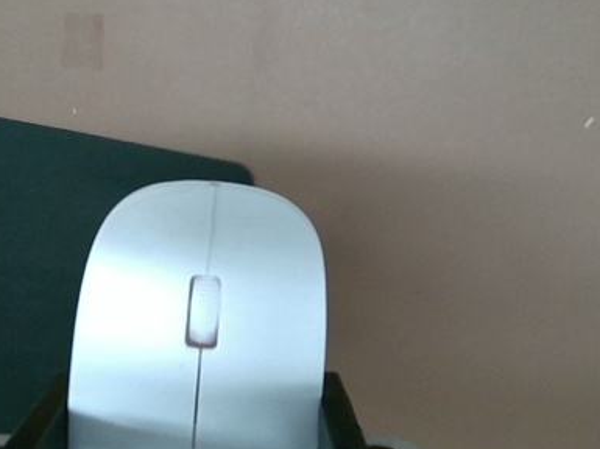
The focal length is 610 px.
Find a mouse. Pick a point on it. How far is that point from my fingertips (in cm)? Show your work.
Where the fingertips would meet: pixel (196, 401), depth: about 16.4 cm
Mouse: pixel (200, 357), depth: about 13.5 cm
Forward = object depth - fingertip depth = 13.5 - 16.4 = -2.9 cm
Right of the fingertips: about 0.3 cm
Down from the fingertips: about -2.1 cm
Total distance = sqrt(forward^2 + right^2 + down^2) = sqrt((-2.9)^2 + 0.3^2 + (-2.1)^2) = 3.6 cm
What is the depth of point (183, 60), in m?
0.320
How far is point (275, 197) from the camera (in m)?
0.145
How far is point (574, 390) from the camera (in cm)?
32.5
